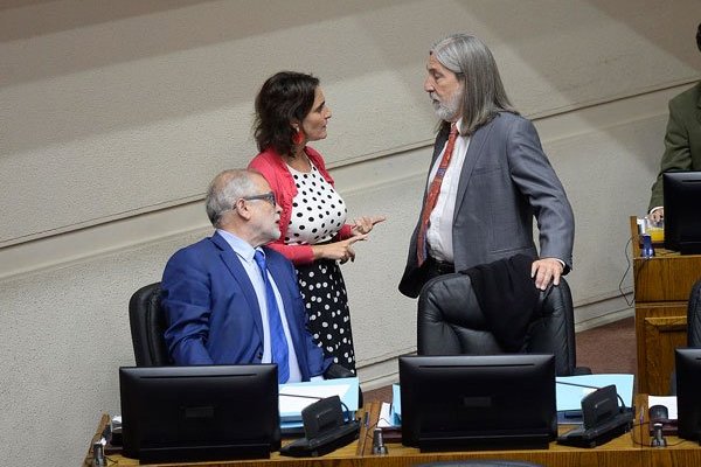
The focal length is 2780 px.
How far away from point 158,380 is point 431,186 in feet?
9.78

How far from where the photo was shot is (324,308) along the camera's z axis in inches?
402

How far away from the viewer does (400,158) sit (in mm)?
13336

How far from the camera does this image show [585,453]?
698cm

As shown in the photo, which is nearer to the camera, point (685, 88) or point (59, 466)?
point (59, 466)

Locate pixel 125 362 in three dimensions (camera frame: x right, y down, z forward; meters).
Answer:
(-0.94, 0.54, 11.66)

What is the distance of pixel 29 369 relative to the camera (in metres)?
11.2

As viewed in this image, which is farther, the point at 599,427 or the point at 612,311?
the point at 612,311

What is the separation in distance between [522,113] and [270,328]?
5.36 m

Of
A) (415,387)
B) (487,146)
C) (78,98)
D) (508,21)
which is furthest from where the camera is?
(508,21)

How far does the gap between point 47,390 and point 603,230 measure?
455 cm

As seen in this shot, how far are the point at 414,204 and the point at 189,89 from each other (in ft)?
6.45

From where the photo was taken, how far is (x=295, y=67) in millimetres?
12484

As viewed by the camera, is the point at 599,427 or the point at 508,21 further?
the point at 508,21

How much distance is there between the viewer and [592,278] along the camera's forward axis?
49.0 feet

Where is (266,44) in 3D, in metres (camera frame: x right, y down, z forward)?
(-0.37, -0.84, 12.29)

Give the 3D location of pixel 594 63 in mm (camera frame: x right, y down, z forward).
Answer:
(1282, -895, 14609)

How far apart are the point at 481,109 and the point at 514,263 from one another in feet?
2.98

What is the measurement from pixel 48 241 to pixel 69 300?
268 mm

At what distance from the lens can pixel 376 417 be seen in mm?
7648

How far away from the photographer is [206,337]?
8.73 metres

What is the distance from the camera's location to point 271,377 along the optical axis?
698 cm

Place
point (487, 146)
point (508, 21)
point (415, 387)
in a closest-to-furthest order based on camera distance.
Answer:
point (415, 387) → point (487, 146) → point (508, 21)
